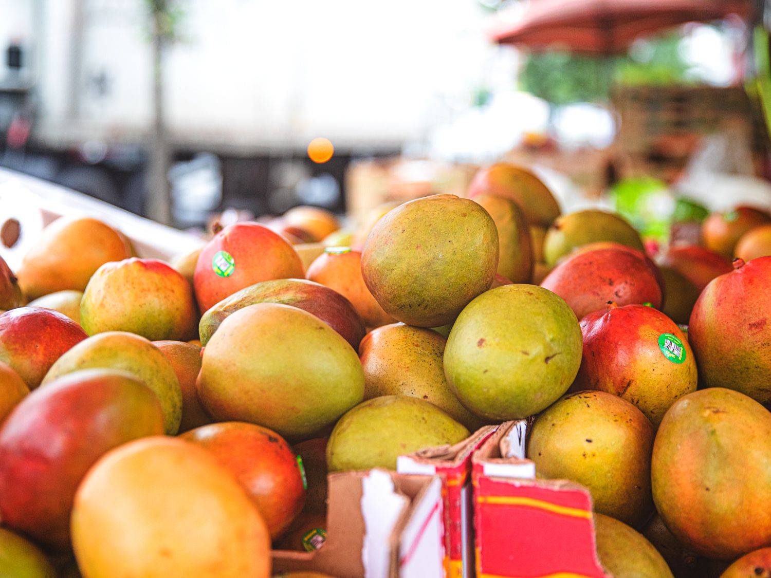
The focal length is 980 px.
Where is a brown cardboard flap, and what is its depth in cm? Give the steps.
Location: (452, 450)
Endpoints: (400, 456), (497, 426)
Size in the image = sqrt((497 - 400)^2 + (456 - 426)^2) = 102 px
True size: about 7.1 cm
Distance = focal length * true size / size in the image = 980 * 7.1 / 102 = 68.2 cm
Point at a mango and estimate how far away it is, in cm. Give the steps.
Location: (129, 362)
Endpoints: (75, 347), (181, 391)
Size in the image = sqrt((181 - 75)^2 + (391 - 347)^2) = 115 px
True size: about 8.1 cm
Distance = focal length * true size / size in the image = 980 * 8.1 / 115 = 69.0 cm
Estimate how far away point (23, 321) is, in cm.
75.7
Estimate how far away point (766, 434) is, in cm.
69.8
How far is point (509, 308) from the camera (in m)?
0.746
